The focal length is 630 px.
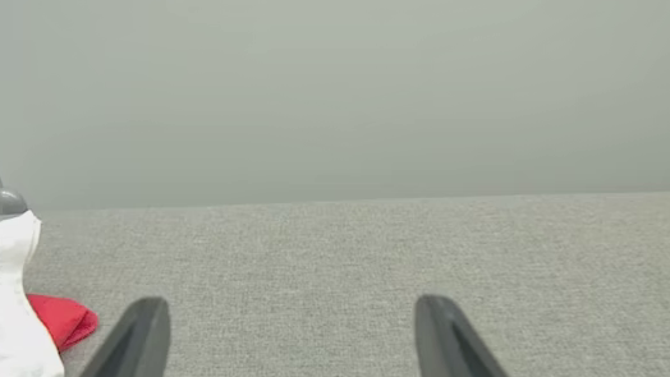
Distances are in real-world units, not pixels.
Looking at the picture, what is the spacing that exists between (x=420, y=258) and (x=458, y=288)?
0.037 meters

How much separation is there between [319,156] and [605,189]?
1.029 ft

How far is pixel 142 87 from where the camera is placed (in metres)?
0.665

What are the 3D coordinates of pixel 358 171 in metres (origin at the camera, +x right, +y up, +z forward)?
(0.025, 0.018, 0.713)

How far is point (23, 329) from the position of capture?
0.286 m

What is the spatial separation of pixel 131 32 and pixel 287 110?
0.176 m

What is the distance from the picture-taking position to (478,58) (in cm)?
65.0

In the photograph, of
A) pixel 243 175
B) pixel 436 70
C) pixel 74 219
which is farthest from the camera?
pixel 243 175

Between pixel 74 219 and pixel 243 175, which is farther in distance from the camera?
pixel 243 175

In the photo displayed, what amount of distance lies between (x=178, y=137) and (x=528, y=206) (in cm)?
39.1

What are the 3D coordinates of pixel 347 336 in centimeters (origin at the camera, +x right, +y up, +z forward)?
(0.6, -7.7, 32.3)

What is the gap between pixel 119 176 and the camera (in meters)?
0.720

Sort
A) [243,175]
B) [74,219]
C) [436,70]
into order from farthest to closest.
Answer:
[243,175] → [436,70] → [74,219]

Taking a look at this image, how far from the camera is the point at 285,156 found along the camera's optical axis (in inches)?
27.71

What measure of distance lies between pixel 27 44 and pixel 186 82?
0.170 metres

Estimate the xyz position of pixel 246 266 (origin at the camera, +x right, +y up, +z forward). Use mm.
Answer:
(-55, -48, 382)

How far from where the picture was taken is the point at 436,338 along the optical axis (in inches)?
3.70

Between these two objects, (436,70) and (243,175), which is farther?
(243,175)

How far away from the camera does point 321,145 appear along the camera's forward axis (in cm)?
69.7

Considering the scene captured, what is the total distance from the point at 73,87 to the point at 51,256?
32.3 centimetres

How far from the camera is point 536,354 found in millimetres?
314

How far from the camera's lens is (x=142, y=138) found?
2.284ft

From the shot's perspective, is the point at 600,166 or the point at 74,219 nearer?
the point at 74,219
